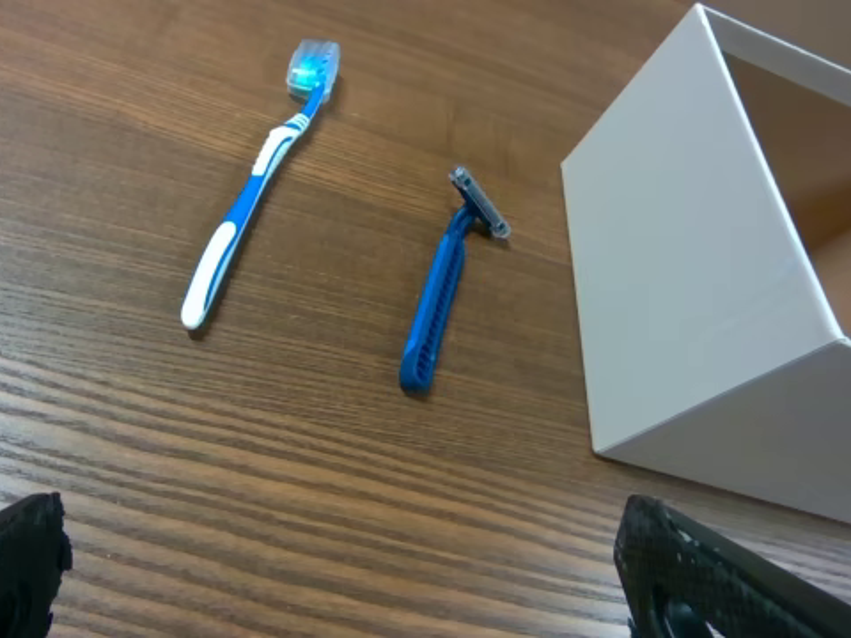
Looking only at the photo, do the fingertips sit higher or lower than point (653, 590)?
The fingertips are higher in the photo.
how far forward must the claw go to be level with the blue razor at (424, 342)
Still 13.3 centimeters.
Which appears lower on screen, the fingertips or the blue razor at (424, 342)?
The fingertips are lower in the picture.
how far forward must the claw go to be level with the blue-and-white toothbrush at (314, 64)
The blue-and-white toothbrush at (314, 64): 25.8 centimeters.
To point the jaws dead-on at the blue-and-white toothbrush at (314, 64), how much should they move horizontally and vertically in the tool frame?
Correction is 1.6 centimeters left and 6.0 centimeters up.
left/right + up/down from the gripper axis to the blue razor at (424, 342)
Move 3.3 centimeters right and 3.8 centimeters down.
